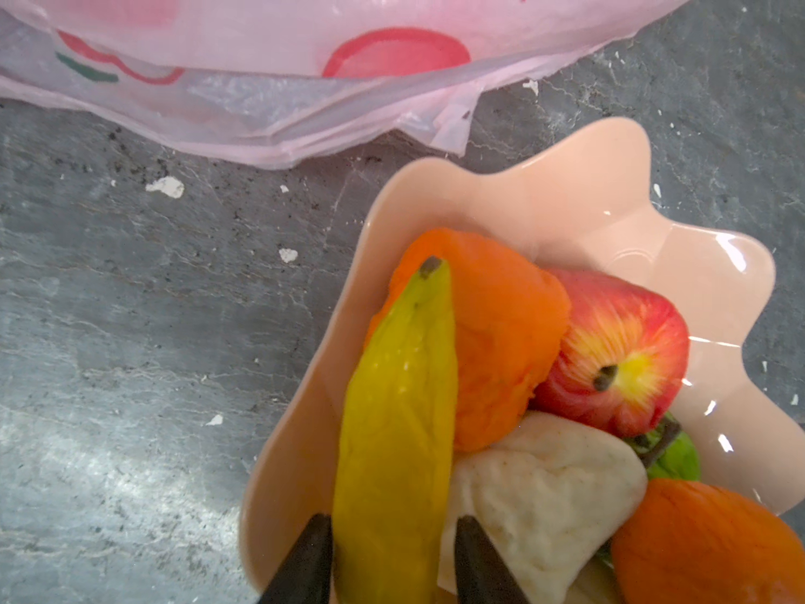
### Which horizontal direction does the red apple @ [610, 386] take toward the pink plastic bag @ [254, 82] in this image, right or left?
left

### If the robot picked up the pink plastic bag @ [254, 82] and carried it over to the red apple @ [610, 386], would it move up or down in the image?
down

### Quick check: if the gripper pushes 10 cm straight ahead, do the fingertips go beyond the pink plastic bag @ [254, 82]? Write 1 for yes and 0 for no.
1

